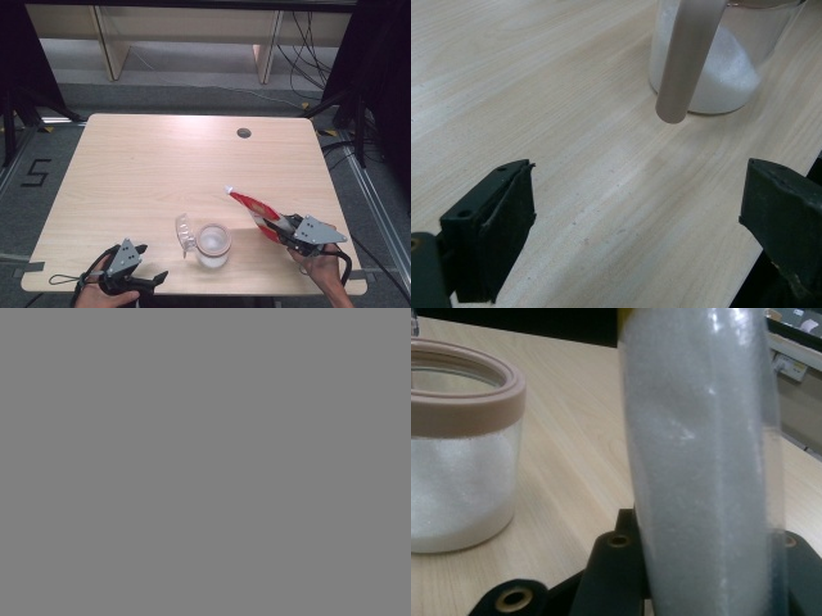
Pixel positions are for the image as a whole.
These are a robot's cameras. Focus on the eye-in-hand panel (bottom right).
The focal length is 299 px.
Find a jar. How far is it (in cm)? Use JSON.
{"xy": [437, 446], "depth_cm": 12.8}
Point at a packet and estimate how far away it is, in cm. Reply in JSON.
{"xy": [706, 473], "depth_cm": 6.0}
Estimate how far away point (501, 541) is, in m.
0.18
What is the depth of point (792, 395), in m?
0.83
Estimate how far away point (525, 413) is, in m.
0.32
